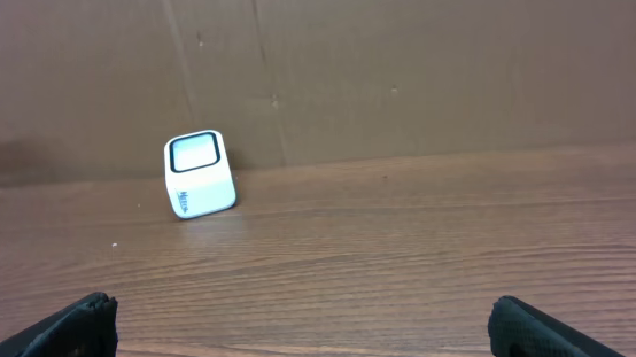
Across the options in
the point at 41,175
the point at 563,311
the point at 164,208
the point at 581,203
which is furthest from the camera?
the point at 41,175

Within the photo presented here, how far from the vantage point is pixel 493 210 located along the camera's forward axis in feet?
1.46

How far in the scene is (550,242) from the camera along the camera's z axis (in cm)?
37.9

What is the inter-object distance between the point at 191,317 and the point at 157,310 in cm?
4.1

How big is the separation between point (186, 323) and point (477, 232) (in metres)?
0.32

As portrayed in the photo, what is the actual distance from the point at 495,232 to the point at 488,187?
0.10 metres

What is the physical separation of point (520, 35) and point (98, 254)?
64.5 cm

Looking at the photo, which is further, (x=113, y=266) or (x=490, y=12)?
(x=490, y=12)

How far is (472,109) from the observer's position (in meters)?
0.57

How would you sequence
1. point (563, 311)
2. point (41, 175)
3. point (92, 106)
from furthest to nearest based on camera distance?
1. point (41, 175)
2. point (92, 106)
3. point (563, 311)

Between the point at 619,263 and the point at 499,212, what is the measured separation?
122 millimetres

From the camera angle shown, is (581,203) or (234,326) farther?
(581,203)

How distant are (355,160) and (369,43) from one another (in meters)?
0.19

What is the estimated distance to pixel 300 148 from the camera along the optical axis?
2.106 feet

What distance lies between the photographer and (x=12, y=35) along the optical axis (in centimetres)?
62.5

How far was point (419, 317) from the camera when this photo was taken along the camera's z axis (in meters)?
0.32

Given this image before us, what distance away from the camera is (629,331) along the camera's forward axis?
0.917ft

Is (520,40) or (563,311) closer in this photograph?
(563,311)

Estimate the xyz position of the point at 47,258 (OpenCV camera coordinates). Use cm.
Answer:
(-36.0, 10.7, 48.6)

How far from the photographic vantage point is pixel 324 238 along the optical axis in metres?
0.44

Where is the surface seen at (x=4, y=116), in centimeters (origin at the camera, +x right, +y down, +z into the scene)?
(-60.5, -12.0, 70.2)

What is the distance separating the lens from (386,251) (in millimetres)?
404

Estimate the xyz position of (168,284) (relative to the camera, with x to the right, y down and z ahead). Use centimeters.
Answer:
(-16.4, 11.6, 40.4)
